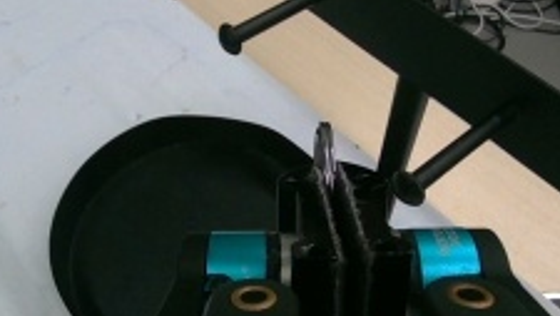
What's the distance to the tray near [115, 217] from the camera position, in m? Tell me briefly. 0.324 metres from the camera.
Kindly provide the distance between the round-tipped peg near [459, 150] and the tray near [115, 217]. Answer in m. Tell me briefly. About 0.241 metres apart.
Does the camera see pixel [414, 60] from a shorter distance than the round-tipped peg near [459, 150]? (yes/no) no
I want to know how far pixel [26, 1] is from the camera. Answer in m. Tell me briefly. About 0.434 metres.
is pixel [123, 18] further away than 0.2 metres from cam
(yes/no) yes
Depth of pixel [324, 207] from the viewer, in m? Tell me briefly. Estimated at 0.096 metres.
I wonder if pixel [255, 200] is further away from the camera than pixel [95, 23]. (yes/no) no
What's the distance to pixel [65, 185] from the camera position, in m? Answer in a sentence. It's about 0.333 metres away.
